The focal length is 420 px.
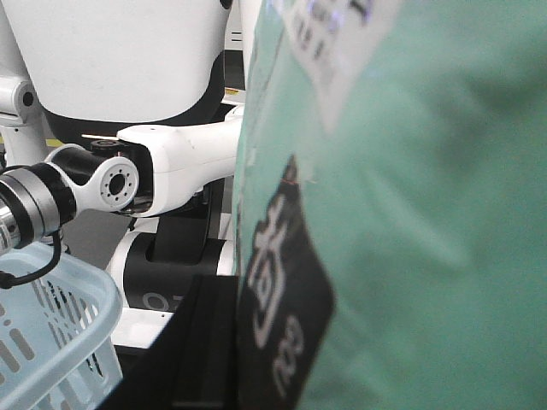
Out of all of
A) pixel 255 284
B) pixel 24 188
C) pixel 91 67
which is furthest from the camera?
pixel 91 67

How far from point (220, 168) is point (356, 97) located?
432mm

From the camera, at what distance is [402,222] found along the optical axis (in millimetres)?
61

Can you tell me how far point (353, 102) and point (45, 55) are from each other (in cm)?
60.2

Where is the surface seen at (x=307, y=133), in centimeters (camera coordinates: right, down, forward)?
(0.6, -1.1, 8.0)

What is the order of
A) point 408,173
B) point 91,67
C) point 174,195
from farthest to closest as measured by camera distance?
1. point 91,67
2. point 174,195
3. point 408,173

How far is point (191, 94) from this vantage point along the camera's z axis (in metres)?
0.608

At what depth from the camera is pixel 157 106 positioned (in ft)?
1.919

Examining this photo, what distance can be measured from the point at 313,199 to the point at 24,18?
60.5cm

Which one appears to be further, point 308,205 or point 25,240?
point 25,240

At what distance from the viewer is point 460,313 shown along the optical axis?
5.5 centimetres

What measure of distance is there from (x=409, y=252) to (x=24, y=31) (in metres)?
0.635

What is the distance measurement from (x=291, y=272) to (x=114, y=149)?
0.354 m

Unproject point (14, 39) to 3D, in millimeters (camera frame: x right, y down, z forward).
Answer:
(-411, -239, 670)

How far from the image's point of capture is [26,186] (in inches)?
13.30

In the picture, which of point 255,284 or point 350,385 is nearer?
point 350,385

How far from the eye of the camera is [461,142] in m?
0.054

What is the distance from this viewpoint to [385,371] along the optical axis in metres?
0.061

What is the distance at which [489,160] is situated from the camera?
2.07 inches

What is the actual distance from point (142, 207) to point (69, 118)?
0.888 ft

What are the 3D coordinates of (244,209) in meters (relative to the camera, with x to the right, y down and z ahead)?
(-0.008, 0.005, 0.107)

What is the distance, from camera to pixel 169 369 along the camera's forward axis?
8.0cm

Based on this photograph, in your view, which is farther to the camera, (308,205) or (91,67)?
(91,67)
